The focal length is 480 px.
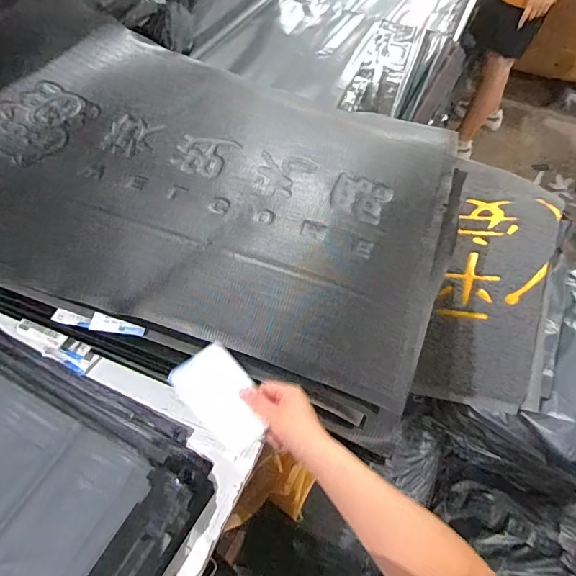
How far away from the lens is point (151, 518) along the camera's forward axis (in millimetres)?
544

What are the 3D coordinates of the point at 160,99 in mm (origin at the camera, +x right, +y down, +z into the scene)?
(-236, -350, 888)

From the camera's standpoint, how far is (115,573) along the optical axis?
516mm

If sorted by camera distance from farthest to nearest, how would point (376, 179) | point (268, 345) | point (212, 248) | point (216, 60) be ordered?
point (216, 60)
point (376, 179)
point (212, 248)
point (268, 345)

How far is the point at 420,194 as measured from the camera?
79.8 cm

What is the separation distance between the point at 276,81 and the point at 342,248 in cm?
57.3

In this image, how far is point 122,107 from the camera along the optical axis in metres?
0.88

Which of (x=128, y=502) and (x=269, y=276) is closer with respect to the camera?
(x=128, y=502)

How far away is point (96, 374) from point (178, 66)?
2.019 feet

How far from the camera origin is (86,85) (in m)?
0.91

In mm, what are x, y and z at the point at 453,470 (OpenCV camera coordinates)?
(418, 461, 1206)

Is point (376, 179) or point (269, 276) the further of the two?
point (376, 179)

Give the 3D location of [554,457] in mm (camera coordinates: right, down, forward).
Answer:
(521, 331, 932)

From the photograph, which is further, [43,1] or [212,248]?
[43,1]

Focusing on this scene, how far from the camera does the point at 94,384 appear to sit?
681mm

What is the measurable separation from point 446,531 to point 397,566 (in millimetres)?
55

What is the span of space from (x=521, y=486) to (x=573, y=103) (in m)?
1.99

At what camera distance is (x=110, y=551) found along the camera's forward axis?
1.713ft

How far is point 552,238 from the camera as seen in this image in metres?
0.99

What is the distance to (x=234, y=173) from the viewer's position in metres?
0.80

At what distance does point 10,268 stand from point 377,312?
20.60 inches

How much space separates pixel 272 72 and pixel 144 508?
3.175 feet

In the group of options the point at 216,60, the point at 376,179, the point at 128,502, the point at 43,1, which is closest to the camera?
the point at 128,502
